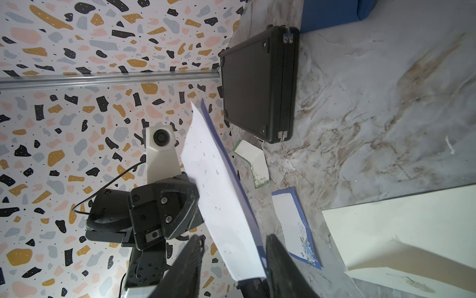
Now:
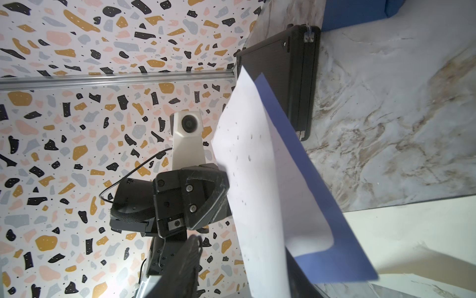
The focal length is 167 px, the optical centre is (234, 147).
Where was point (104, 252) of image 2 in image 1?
[86, 263]
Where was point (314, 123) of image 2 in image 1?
[296, 123]
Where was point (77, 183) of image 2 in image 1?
[54, 191]
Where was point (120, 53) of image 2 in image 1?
[97, 52]
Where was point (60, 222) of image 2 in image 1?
[35, 233]
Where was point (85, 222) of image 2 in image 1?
[64, 232]
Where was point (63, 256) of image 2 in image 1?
[39, 270]
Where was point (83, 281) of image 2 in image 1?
[63, 295]
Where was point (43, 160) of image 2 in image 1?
[13, 167]
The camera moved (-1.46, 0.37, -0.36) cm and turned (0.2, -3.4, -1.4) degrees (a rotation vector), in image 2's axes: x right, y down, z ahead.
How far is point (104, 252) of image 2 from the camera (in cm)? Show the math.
Match in image 1: (86, 263)
Lens distortion: small, but non-square pixels can throw off triangulation
Depth ≈ 65.6 cm
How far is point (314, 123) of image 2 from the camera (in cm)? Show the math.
Match in image 1: (296, 123)
Lens distortion: small
With the camera's turn undone = (296, 123) rotated by (-0.2, 3.4, 1.4) degrees = (308, 125)
Parallax in x = 308 − 314 = -6 px, too small to triangulate
Depth ≈ 35.3 cm
